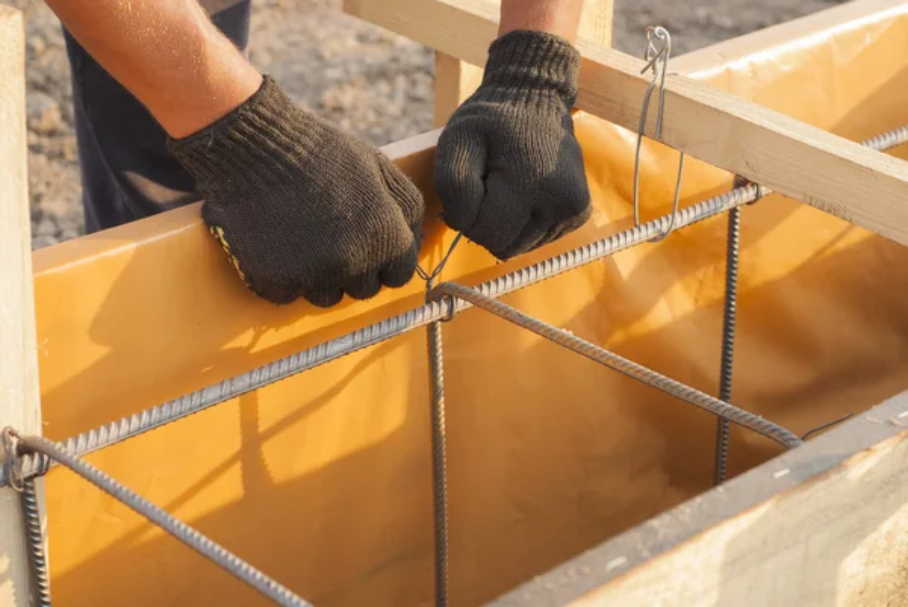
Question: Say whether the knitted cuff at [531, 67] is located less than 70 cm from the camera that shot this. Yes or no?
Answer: No.

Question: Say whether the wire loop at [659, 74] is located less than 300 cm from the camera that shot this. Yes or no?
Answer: Yes.

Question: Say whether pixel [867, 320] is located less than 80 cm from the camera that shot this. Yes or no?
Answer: No.

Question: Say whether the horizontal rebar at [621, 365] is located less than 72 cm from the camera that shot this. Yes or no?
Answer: No.

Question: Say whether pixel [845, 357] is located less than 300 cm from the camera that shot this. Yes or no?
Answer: Yes.

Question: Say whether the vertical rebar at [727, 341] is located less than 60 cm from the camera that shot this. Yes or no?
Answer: No.

